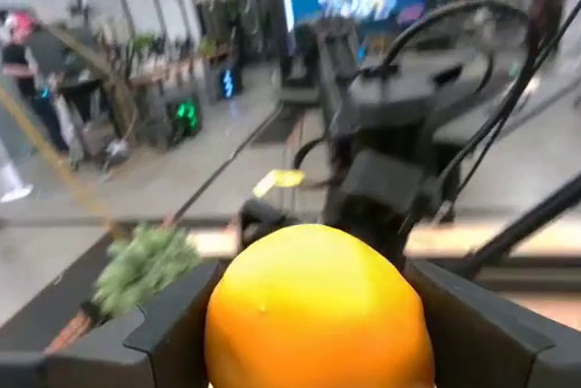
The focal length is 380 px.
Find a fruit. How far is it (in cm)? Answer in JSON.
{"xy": [318, 344], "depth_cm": 7.5}
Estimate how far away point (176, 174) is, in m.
3.740
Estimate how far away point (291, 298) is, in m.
0.079
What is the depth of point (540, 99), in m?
1.008
